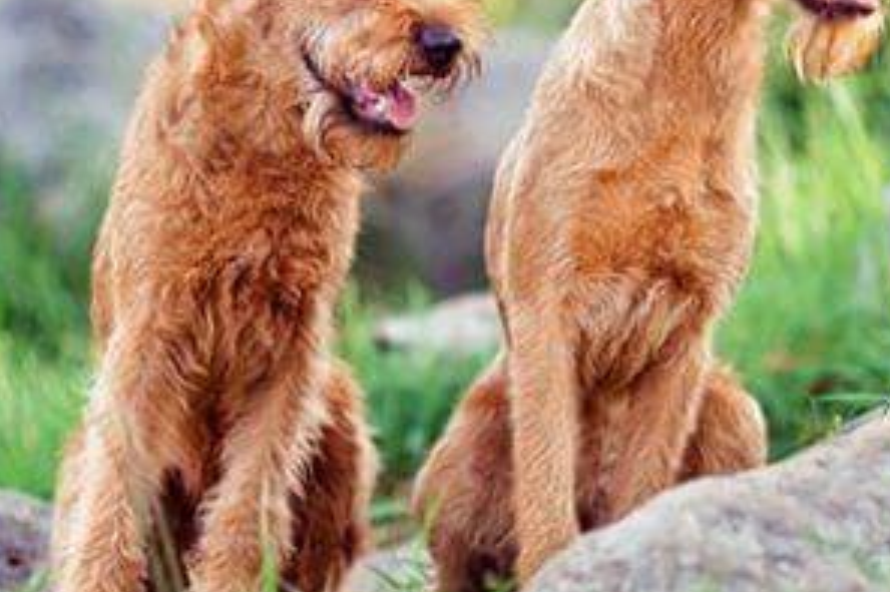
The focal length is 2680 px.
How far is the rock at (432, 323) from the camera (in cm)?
810.2
